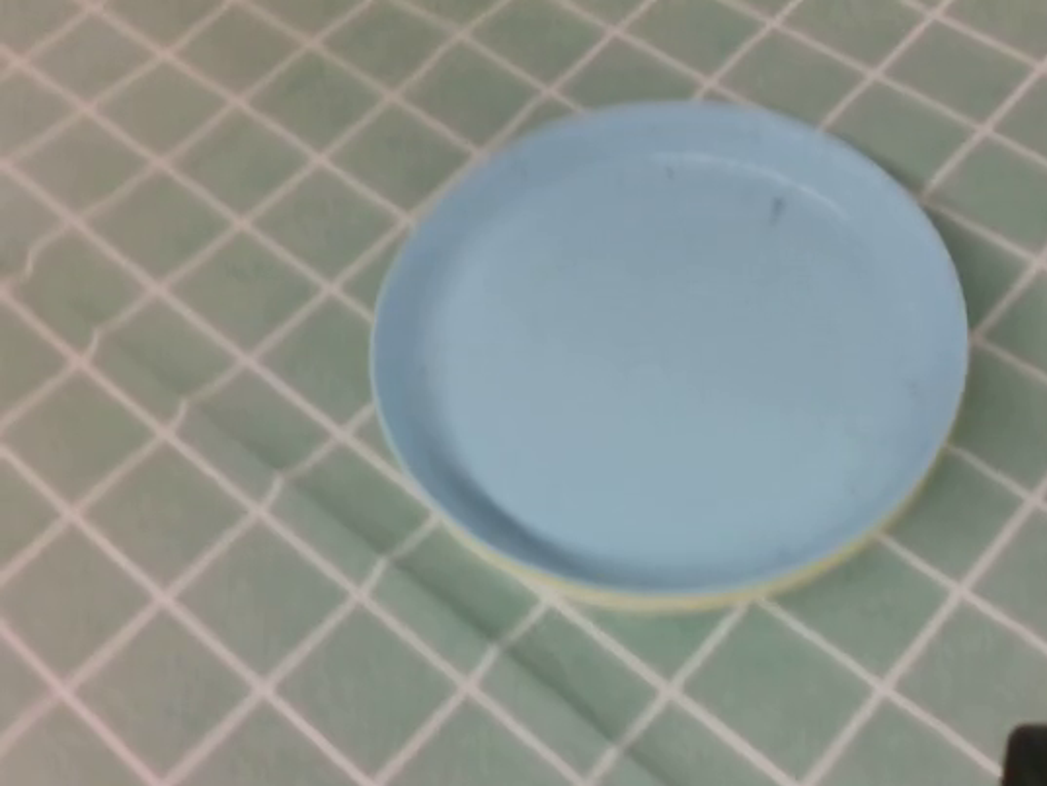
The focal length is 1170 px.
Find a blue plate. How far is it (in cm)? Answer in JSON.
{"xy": [673, 342], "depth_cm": 39.8}
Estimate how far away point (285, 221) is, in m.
0.443
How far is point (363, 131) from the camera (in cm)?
45.9
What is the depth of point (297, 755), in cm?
34.9
